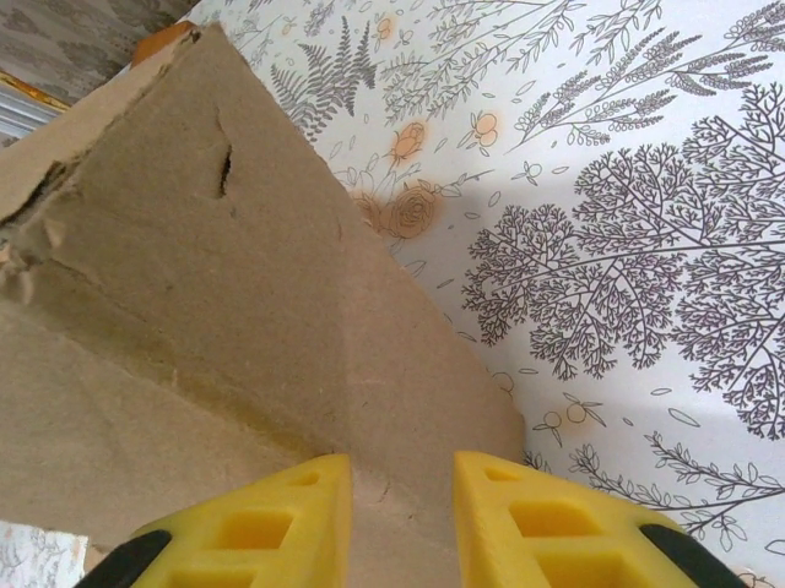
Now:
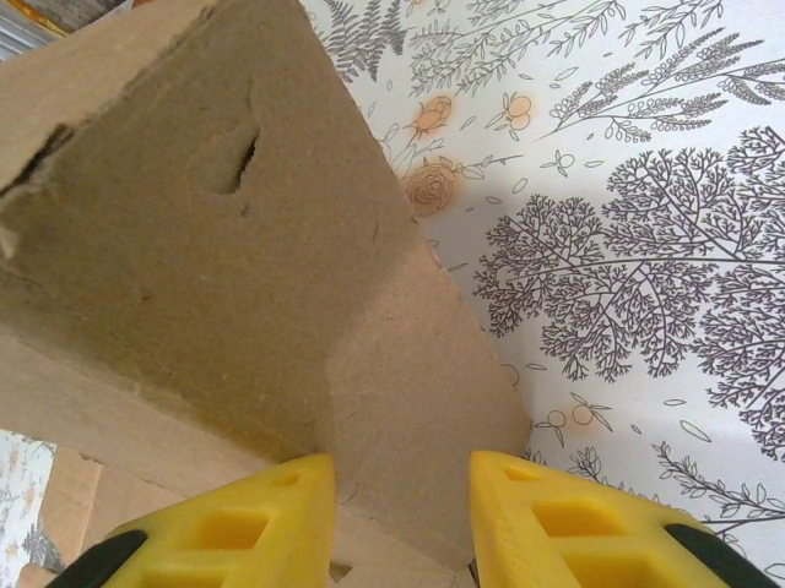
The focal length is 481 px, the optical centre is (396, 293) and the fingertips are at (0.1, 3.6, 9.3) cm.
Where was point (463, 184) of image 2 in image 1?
[442, 203]
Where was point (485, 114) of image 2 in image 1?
[455, 135]
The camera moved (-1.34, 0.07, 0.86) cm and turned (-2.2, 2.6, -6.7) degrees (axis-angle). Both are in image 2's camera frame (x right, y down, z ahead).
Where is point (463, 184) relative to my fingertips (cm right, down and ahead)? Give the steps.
Match in image 1: (442, 203)
Lens distortion: small
With the camera's turn undone = (442, 203) rotated by (2.2, -2.6, 6.7) degrees = (432, 189)
Shift in x = 432 − 463 = -31 px
Pixels from centre = 432 − 396 = 36 px
Depth = (focal length × move right − pixels from centre × move ahead) / shift = (481 × (-1.34) − 36 × 0.86) / (-31) = (-644.54 − 30.96) / (-31) = -675.5 / (-31) = 21.8 cm
Right of the camera = (x − centre x) × depth / focal length = (463 − 396) × 21.8 / 481 = 3.0 cm
Down from the camera = (y − centre y) × depth / focal length = (184 − 293) × 21.8 / 481 = -4.9 cm
Offset = (right, down, depth) − fingertips = (3.0, -4.9, 21.8) − (0.1, 3.6, 9.3) = (2.9, -8.5, 12.5) cm
Would closing now pinch that exact spot? no
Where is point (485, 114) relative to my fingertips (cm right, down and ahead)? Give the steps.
Match in image 1: (455, 135)
Lens distortion: small
With the camera's turn undone = (455, 135) rotated by (2.2, -2.6, 6.7) degrees = (453, 122)
Shift in x = 453 − 485 = -32 px
Pixels from centre = 453 − 396 = 57 px
Depth = (focal length × move right − pixels from centre × move ahead) / shift = (481 × (-1.34) − 57 × 0.86) / (-32) = (-644.54 − 49.02) / (-32) = -693.56 / (-32) = 21.7 cm
Right of the camera = (x − centre x) × depth / focal length = (485 − 396) × 21.7 / 481 = 4.0 cm
Down from the camera = (y − centre y) × depth / focal length = (114 − 293) × 21.7 / 481 = -8.1 cm
Offset = (right, down, depth) − fingertips = (4.0, -8.1, 21.7) − (0.1, 3.6, 9.3) = (3.9, -11.7, 12.4) cm
Would closing now pinch that exact spot? no
